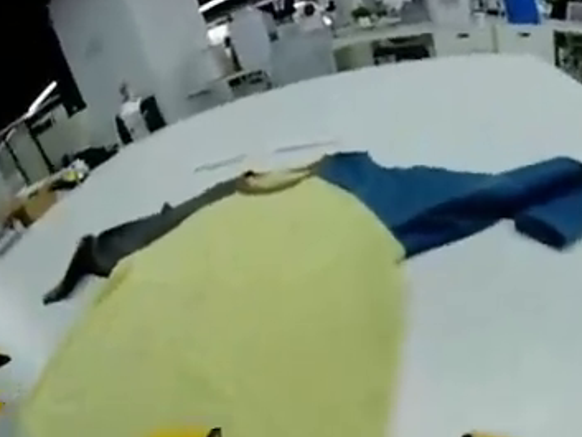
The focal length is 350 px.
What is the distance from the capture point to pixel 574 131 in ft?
1.10

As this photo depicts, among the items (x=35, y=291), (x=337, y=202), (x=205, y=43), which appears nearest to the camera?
(x=337, y=202)

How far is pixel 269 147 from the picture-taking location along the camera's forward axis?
59.0 centimetres

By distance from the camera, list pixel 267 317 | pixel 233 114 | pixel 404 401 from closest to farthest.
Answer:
pixel 404 401
pixel 267 317
pixel 233 114

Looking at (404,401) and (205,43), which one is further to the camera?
(205,43)

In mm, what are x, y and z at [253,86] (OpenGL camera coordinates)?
(-356, 1183, -2965)

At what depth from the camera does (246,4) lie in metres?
5.32

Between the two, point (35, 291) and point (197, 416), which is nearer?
point (197, 416)

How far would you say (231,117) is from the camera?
3.117ft

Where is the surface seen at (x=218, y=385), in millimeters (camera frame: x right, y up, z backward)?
(-51, -108, -210)

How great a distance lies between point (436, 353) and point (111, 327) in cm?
30.4

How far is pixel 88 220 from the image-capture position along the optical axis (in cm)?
69.7

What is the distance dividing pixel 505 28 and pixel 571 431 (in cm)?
234.3

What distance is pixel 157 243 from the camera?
0.43 metres

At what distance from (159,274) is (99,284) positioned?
125mm

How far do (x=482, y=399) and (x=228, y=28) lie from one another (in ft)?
9.02

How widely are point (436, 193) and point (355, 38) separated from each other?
225.2cm

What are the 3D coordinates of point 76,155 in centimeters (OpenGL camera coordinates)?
(-96.9, 31.7, -135.7)

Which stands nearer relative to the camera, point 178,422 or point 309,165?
point 178,422

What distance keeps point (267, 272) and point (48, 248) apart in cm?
68.5

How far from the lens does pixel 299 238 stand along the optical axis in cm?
31.6

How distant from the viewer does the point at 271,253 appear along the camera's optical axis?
1.027 feet

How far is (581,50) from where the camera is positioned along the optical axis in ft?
7.43
